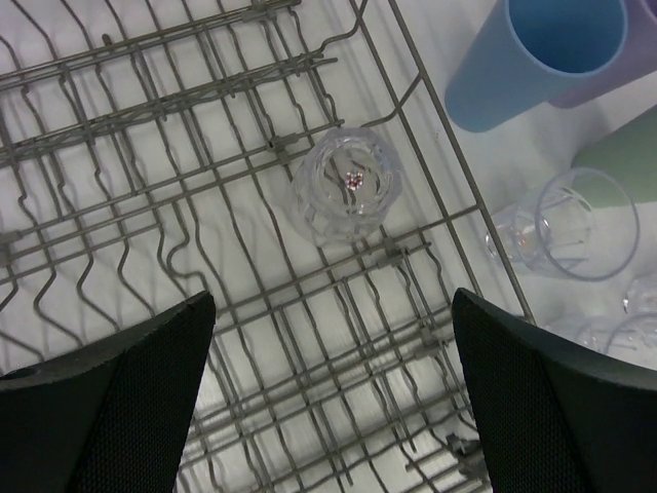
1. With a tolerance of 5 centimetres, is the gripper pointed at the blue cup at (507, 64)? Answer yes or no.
No
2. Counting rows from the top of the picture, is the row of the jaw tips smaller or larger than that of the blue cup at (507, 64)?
Larger
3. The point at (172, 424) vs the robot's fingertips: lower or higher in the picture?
Lower
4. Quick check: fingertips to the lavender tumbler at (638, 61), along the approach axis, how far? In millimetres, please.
217
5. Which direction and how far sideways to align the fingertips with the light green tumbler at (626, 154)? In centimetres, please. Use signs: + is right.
+23.6
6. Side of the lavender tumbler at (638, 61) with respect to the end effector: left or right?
right
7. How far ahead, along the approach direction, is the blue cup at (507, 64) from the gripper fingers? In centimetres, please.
18.5
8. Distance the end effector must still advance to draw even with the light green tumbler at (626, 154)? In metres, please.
0.179
